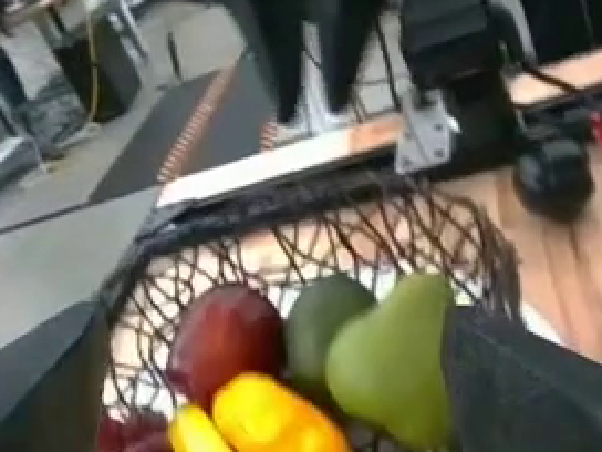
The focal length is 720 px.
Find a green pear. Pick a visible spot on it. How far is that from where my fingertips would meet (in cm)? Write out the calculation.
Where the fingertips would meet: pixel (278, 333), depth ≈ 11.0 cm
Green pear: pixel (386, 348), depth ≈ 36.1 cm
Forward = object depth - fingertip depth = 36.1 - 11.0 = 25.1 cm
Right of the fingertips ≈ 7.8 cm
Down from the fingertips ≈ 5.2 cm
Total distance = sqrt(forward^2 + right^2 + down^2) = sqrt(25.1^2 + 7.8^2 + 5.2^2) = 26.8 cm
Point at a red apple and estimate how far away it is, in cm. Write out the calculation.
Position in the image: (229, 344)
Edge pixels: (166, 372), (278, 314)
Span in pixels = sqrt((278 - 166)^2 + (372 - 314)^2) = 126 px
Actual span ≈ 8.2 cm
Distance from the camera = focal length * actual span / span in pixels = 720 * 8.2 / 126 = 46.9 cm
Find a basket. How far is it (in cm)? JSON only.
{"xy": [277, 238], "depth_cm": 67.1}
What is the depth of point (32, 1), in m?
4.299
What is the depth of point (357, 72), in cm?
29.3
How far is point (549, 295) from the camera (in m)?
0.461
